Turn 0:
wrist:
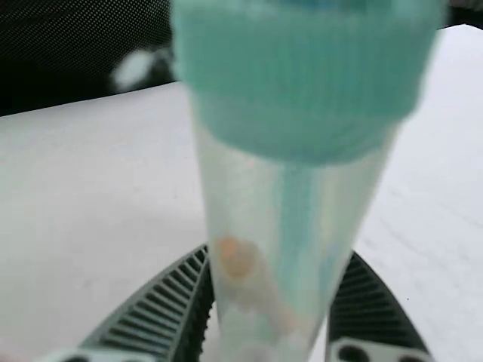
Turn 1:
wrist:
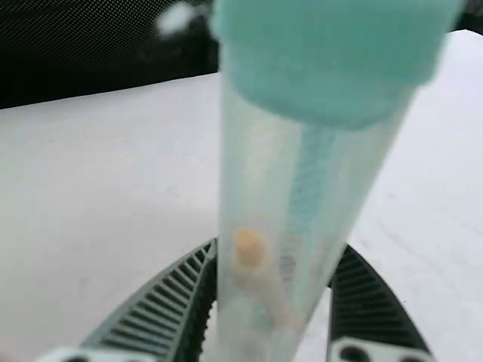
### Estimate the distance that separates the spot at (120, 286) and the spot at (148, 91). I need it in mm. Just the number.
262

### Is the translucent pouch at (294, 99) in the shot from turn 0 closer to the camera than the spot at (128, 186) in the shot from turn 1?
Yes.

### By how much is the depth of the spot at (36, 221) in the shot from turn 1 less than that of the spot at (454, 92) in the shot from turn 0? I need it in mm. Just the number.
127

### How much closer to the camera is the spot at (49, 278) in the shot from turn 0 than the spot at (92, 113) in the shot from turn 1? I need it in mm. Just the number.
138

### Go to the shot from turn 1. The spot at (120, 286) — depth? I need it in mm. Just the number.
244

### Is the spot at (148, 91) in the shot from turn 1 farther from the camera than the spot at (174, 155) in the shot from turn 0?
Yes.

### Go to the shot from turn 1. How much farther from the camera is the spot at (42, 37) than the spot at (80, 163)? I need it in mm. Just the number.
60

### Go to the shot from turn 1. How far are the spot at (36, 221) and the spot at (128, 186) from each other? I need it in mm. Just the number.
78

